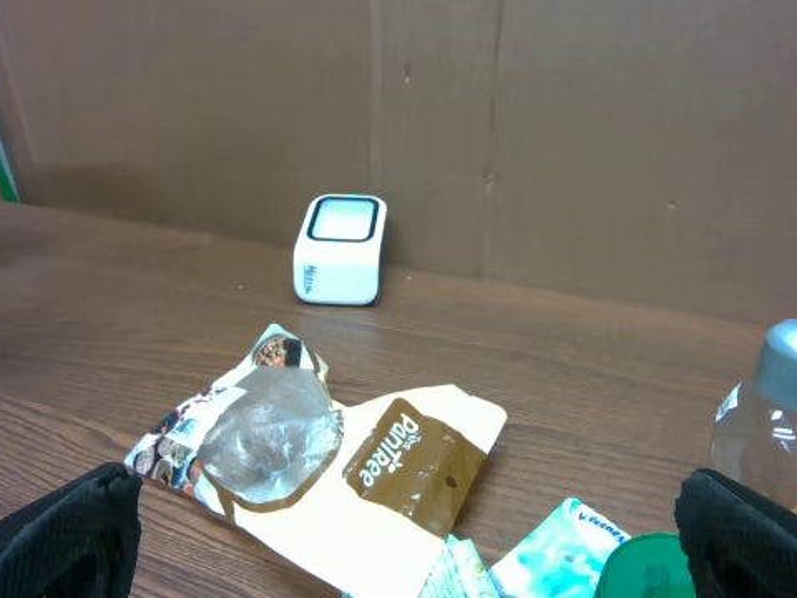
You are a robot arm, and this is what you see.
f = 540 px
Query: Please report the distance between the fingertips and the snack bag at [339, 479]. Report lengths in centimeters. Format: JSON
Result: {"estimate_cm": 20.3}
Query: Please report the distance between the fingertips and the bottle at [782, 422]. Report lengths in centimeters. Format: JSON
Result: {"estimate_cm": 17.8}
